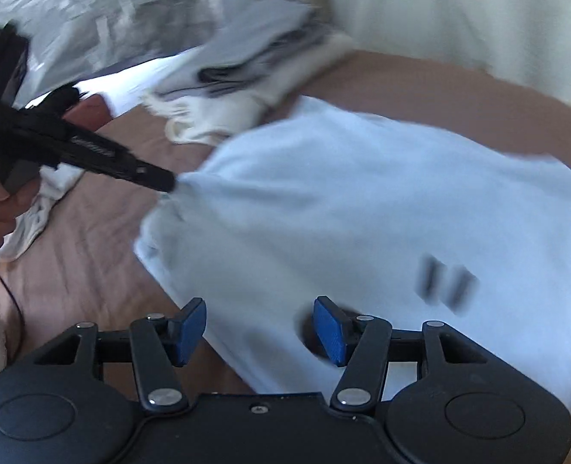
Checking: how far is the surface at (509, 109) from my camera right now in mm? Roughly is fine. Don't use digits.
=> Three hundred twenty millimetres.
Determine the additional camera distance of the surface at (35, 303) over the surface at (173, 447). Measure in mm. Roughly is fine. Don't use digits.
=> Two hundred six millimetres.
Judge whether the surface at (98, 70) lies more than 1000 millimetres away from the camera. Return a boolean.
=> False
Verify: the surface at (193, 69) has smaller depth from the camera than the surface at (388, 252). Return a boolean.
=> False
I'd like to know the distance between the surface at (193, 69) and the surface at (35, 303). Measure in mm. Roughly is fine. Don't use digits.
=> Three hundred eighteen millimetres.
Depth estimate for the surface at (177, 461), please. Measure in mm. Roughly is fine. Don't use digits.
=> Thirty-nine millimetres.
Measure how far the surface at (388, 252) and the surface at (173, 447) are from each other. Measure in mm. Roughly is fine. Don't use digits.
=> One hundred eighty-three millimetres.
